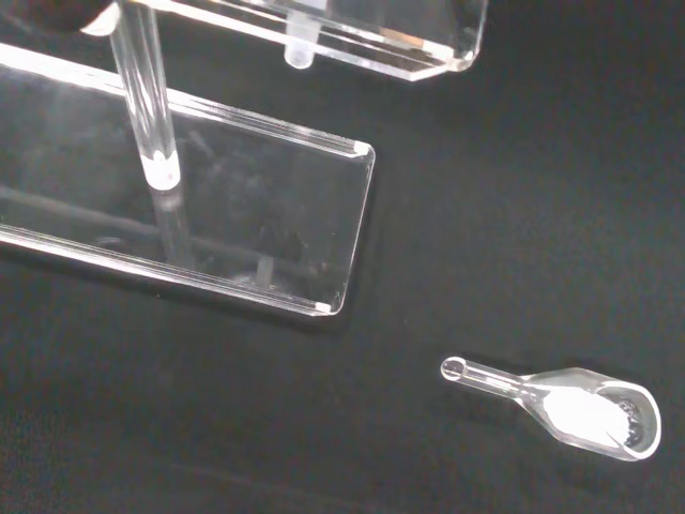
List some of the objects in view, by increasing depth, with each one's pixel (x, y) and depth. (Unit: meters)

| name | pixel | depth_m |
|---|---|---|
| clear glass weighing funnel | [408, 40] | 0.151 |
| translucent plastic tube | [135, 42] | 0.219 |
| white powder | [581, 413] | 0.315 |
| clear glass weighing funnel | [581, 408] | 0.316 |

